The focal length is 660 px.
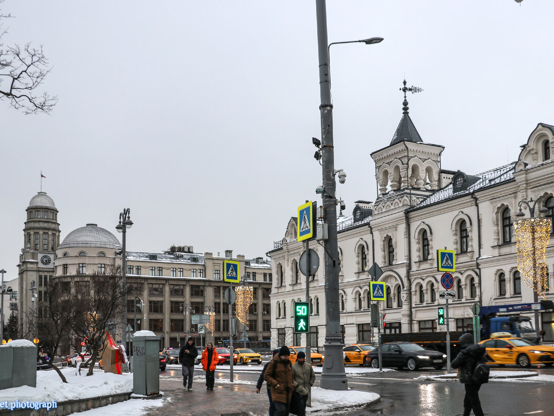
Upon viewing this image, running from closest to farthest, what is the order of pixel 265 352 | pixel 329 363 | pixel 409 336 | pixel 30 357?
1. pixel 30 357
2. pixel 329 363
3. pixel 409 336
4. pixel 265 352

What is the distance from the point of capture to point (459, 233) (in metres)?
53.0

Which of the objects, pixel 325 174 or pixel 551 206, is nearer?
pixel 325 174

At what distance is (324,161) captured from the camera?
18.4 m

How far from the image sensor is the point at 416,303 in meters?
56.0

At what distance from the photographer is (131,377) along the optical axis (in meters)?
21.0

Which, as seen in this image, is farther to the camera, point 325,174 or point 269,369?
point 325,174

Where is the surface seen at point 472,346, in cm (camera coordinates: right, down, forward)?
(344, 244, 1156)

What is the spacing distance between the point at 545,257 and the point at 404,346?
16186mm

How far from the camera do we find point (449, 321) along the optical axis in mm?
52923

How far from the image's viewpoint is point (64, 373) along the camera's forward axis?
1114 inches

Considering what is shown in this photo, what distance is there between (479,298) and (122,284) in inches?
1061

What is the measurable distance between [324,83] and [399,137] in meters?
46.6

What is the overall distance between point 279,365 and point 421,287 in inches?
1851

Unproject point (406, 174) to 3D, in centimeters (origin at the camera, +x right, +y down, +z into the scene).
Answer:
(1192, -304, 6051)

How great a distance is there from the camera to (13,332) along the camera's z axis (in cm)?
7715

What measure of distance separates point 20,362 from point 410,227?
47.7 metres

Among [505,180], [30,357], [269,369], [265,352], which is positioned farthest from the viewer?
[265,352]

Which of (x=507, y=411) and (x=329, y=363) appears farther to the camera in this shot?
(x=329, y=363)

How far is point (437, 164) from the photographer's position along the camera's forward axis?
207 ft

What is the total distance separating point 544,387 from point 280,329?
61.1 meters

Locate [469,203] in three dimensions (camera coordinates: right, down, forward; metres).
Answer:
(15.13, -0.39, 51.71)

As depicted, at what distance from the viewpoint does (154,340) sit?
699 inches
